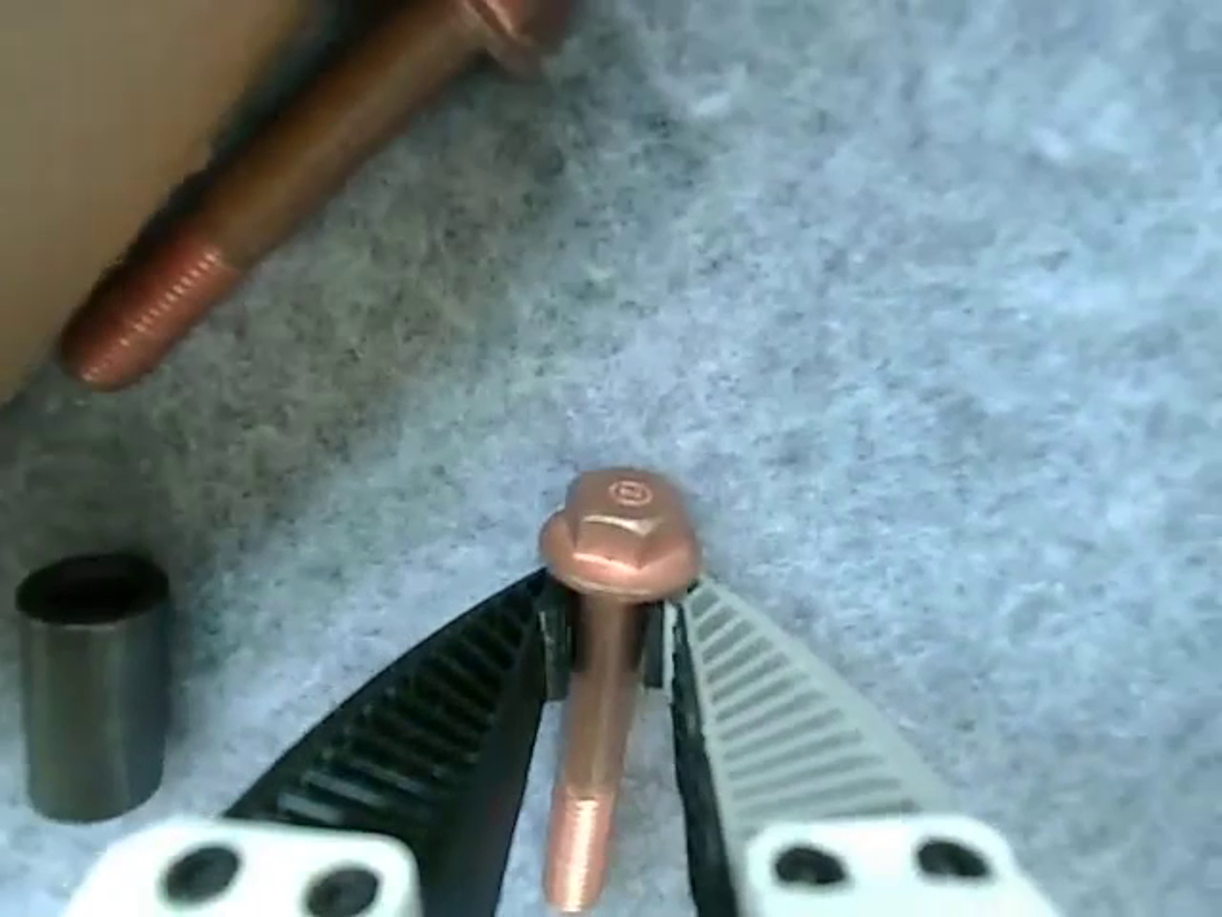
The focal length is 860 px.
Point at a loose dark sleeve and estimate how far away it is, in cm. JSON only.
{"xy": [94, 686], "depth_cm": 11.2}
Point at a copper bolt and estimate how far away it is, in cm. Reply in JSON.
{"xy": [608, 658], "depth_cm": 11.3}
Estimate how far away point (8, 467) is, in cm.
11.6
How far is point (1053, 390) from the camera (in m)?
0.10
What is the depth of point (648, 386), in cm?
10.7
